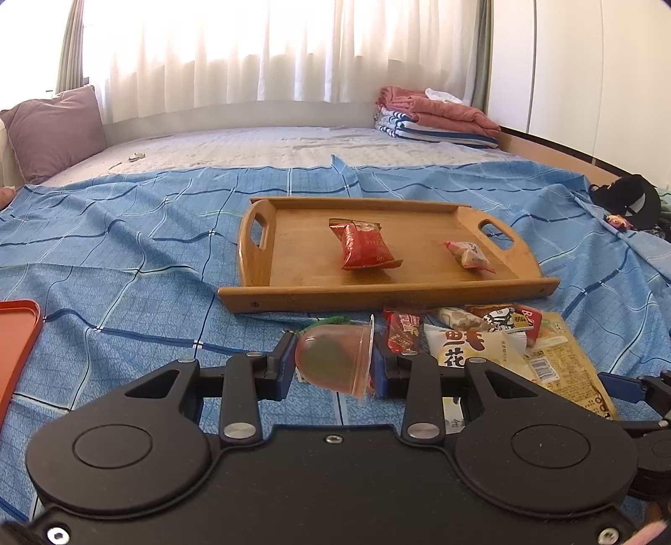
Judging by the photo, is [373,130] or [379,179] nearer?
[379,179]

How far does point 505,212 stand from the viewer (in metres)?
0.546

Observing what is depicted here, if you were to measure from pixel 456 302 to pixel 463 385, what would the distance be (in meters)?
0.222

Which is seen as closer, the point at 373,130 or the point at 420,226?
the point at 420,226

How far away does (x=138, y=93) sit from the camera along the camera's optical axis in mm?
1231

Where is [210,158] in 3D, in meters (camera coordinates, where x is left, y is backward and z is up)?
(0.373, -0.856, 0.318)

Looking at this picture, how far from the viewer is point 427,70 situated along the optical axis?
152.3 centimetres

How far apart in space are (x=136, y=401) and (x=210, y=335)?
19.2 cm

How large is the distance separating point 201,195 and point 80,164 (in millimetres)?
1005

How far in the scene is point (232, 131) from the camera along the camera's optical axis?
1.405 meters

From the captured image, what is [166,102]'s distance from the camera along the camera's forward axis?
4.299ft

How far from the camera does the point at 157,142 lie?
4.040ft

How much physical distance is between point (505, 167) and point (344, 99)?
973 millimetres

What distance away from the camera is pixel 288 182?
60.0cm

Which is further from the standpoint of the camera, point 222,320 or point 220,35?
point 220,35

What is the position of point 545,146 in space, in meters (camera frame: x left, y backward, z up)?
(-0.943, -1.091, 0.523)

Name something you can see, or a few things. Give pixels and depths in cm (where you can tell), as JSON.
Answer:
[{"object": "blue sheet", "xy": [125, 268], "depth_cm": 31.6}, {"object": "clear jelly cup", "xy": [333, 360]}, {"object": "wooden tray", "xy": [377, 289], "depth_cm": 28.0}]

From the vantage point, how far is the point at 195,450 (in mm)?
50
